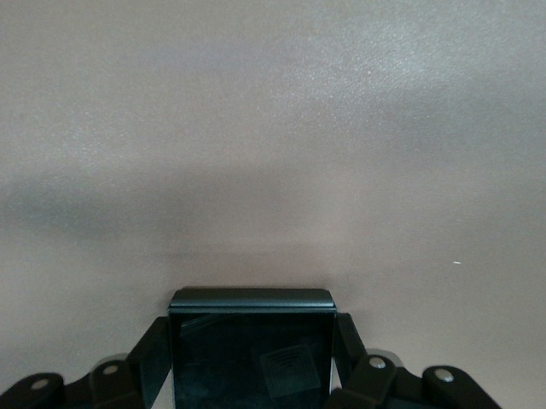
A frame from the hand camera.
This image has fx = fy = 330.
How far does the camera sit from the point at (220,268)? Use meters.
0.143m
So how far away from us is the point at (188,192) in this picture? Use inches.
5.4in
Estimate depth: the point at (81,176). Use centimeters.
13.3cm
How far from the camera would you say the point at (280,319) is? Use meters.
0.136m
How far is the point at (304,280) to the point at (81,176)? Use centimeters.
10.3cm
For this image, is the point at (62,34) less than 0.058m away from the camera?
no
